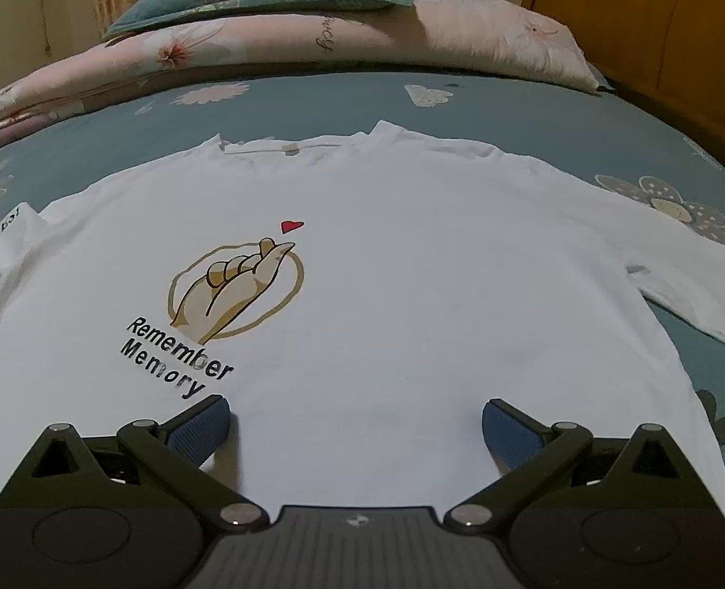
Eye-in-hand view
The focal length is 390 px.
how far away is pixel [401, 436] from pixel [433, 177]
Use centimetres. Reply in plain English.
Answer:
It comes to 22 centimeters.
Depth-wise, which is further back, pixel [266, 356] or pixel [145, 50]? Reply in plain English.
Answer:
That would be pixel [145, 50].
Could you estimate how far pixel [433, 177] is from the camera in centimetres? Reply in plain English.
Answer:
30 centimeters, roughly.
Figure out whether pixel [427, 396] or pixel [585, 84] is nearer the camera. Reply in plain English.
Answer:
Pixel [427, 396] is nearer the lens.
How far is pixel [73, 164] from me, looking through this camera in centimetres? Reply in plain English.
Answer:
Approximately 42 centimeters.
Estimate depth: pixel [401, 436]. Use centimetres. Reply in plain English.
Answer:
Close to 14 centimeters.
